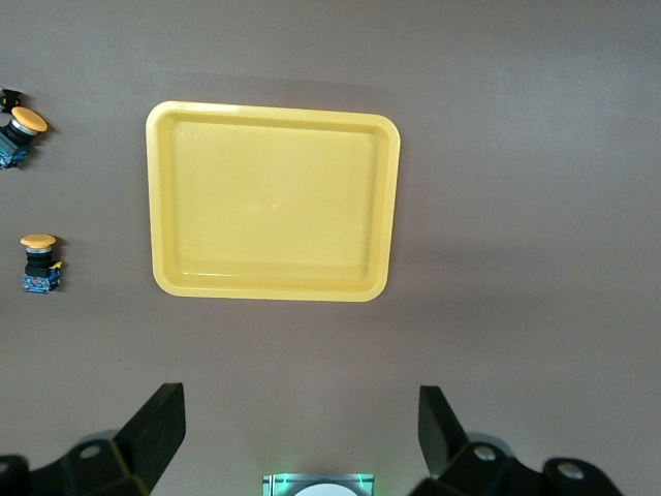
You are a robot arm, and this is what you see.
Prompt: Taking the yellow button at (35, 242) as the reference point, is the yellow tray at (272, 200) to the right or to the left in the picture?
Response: Right.

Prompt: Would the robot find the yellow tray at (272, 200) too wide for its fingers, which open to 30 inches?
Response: No.

